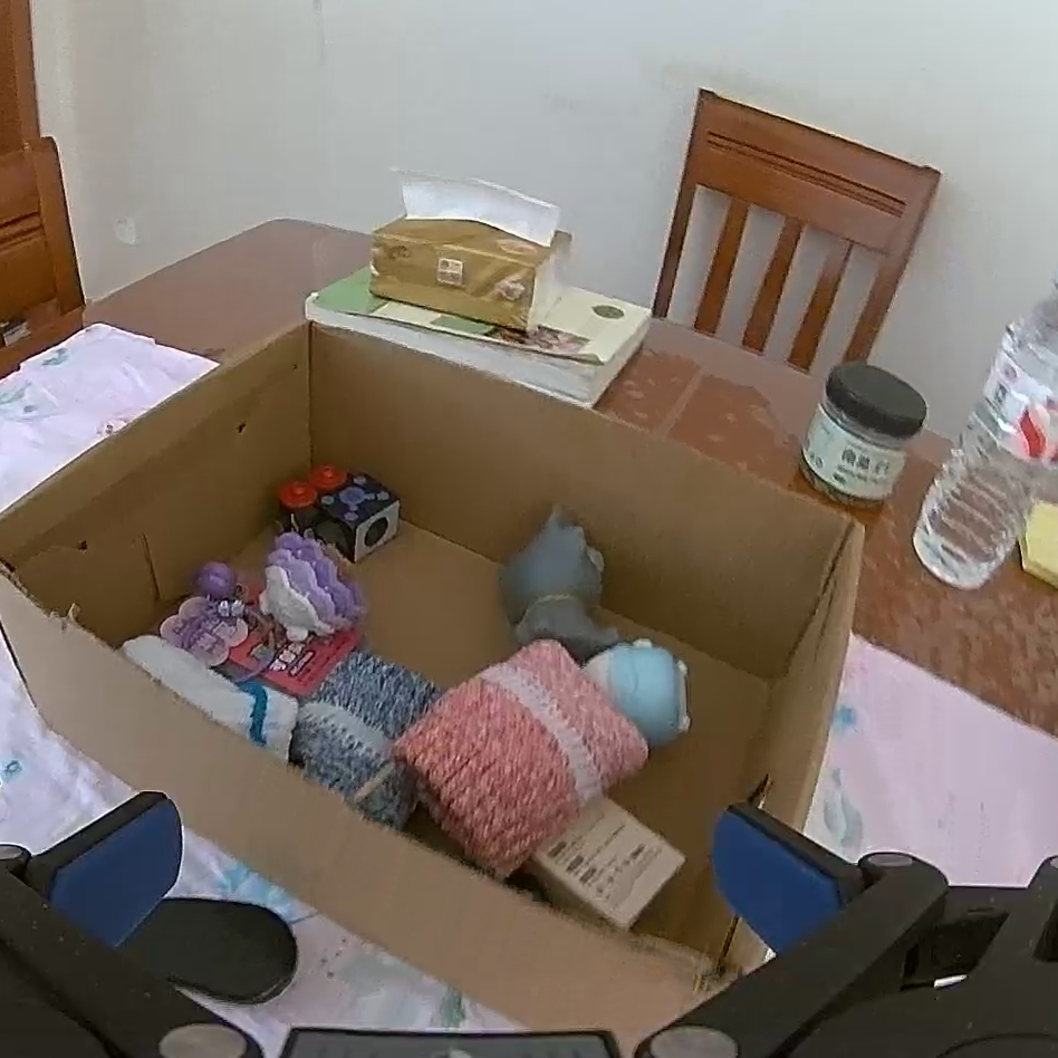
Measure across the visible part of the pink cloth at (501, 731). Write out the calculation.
Actual span ~ 6.4 cm
Edges: (462, 683), (573, 820)
Span in pixels = sqrt((573 - 462)**2 + (820 - 683)**2) = 176 px
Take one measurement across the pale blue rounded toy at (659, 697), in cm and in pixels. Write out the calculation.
Actual span ~ 4.6 cm
Edges: (614, 646), (687, 728)
Span in pixels = sqrt((687 - 614)**2 + (728 - 646)**2) = 110 px
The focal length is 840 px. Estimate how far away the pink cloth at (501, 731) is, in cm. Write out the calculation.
Distance = focal length * actual span / span in pixels = 840 * 6.4 / 176 = 30.5 cm
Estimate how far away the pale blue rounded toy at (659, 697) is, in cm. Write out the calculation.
Distance = focal length * actual span / span in pixels = 840 * 4.6 / 110 = 35.1 cm
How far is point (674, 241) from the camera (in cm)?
116.8
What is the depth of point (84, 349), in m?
0.566
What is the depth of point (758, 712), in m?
0.376
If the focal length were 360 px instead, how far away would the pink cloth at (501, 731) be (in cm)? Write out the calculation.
Distance = focal length * actual span / span in pixels = 360 * 6.4 / 176 = 13.1 cm
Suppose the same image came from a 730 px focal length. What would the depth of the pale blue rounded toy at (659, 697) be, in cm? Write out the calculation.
Distance = focal length * actual span / span in pixels = 730 * 4.6 / 110 = 30.5 cm
